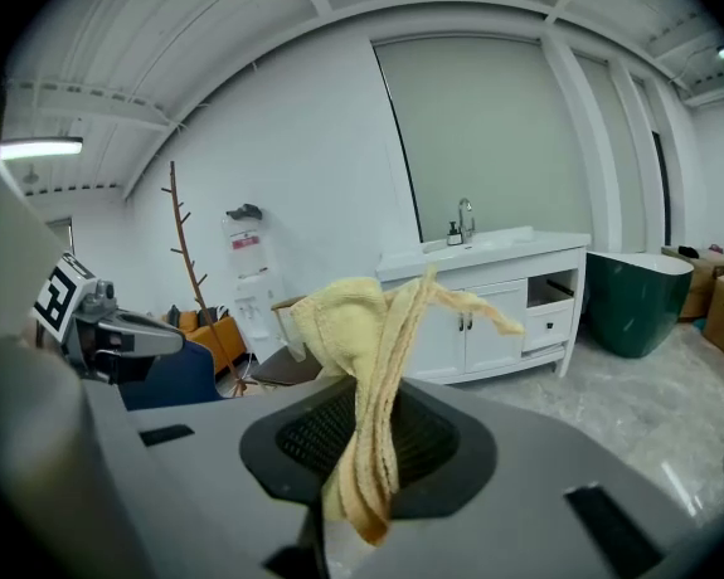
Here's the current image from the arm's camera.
Query: If I'm looking through this camera, how far away is the white sink cabinet located at <487, 348>?
Result: 76.4 cm
Query: Find the distance between the white sink cabinet located at <487, 348> and the yellow cloth located at <369, 368>.
Result: 91.6 cm
Query: Which lies at a shorter distance from the camera: the yellow cloth located at <369, 368> or the spot at pixel <233, 300>?
Result: The yellow cloth located at <369, 368>
Query: am i right that the spot at pixel <346, 234> is further from camera than the spot at pixel <531, 254>
Reply YES or NO.
Result: YES
Query: How far apart are the spot at pixel <340, 261> and the spot at pixel <204, 325> in real space, point to point?
Result: 173.7 cm
Query: How far is the spot at pixel <321, 173> located from the spot at pixel <270, 149>?
Result: 51.6 cm
